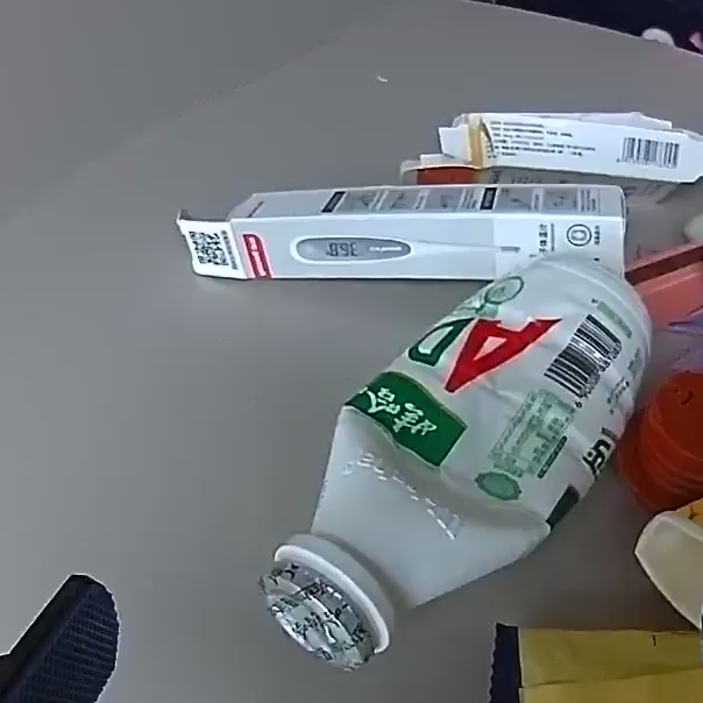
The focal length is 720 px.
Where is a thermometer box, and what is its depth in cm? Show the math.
Position in the image: (412, 235)
Edge pixels: (403, 185), (403, 279)
Apparent span = 279 − 185 = 94 px
True span ≈ 3.4 cm
Distance = focal length × true span / apparent span = 720 × 3.4 / 94 = 26.0 cm
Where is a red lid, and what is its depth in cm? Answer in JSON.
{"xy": [691, 433], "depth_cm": 18.3}
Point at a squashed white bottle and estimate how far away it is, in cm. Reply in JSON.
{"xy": [470, 451], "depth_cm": 18.4}
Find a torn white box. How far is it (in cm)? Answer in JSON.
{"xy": [587, 144], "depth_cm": 27.6}
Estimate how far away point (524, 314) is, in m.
0.207
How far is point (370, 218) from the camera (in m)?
0.245
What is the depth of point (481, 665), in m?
0.173
